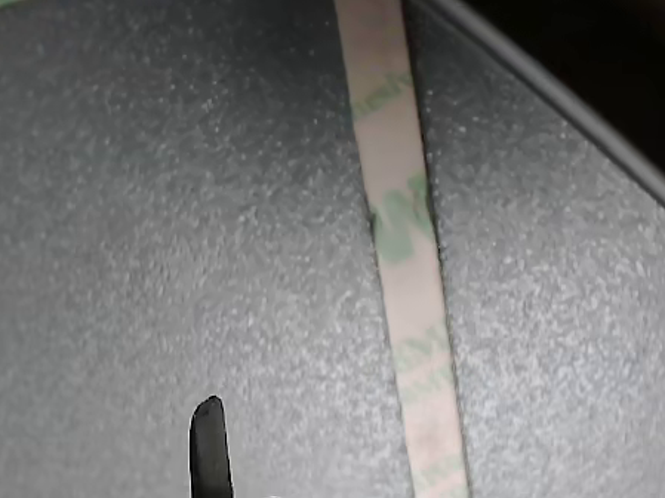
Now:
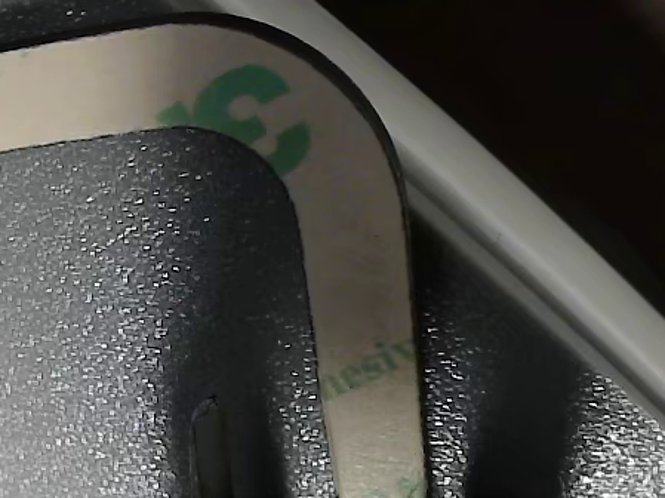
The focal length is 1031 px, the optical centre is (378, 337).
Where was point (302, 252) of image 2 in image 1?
[334, 20]
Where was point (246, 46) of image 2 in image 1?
out of view
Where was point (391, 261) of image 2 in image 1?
[392, 19]
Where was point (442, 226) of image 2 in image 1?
[423, 0]
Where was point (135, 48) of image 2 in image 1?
out of view
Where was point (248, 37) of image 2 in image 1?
out of view
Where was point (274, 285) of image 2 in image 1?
[317, 44]
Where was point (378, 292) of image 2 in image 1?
[385, 40]
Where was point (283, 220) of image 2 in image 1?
out of view
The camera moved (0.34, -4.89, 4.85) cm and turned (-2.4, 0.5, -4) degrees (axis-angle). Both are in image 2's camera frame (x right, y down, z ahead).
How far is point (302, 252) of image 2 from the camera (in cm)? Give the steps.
In image 1: (334, 20)
Lens distortion: too large to triangulate
Depth by eye: about 10.6 cm
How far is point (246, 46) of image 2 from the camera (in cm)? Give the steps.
In image 1: out of view, so can't triangulate
Depth by eye: about 9.3 cm
